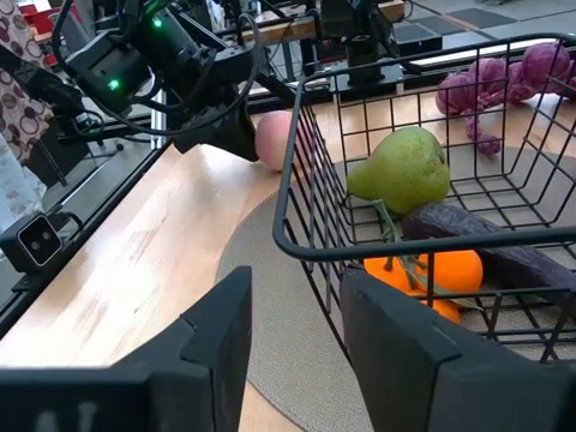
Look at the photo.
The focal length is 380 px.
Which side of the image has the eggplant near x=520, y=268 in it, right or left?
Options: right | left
right
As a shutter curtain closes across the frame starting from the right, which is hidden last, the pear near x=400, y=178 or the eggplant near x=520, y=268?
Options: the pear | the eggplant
the pear
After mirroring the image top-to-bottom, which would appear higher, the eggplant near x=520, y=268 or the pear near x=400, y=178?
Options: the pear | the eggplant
the eggplant
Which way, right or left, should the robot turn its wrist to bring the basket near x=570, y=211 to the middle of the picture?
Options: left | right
right
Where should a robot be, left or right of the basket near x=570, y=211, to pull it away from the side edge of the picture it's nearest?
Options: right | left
left
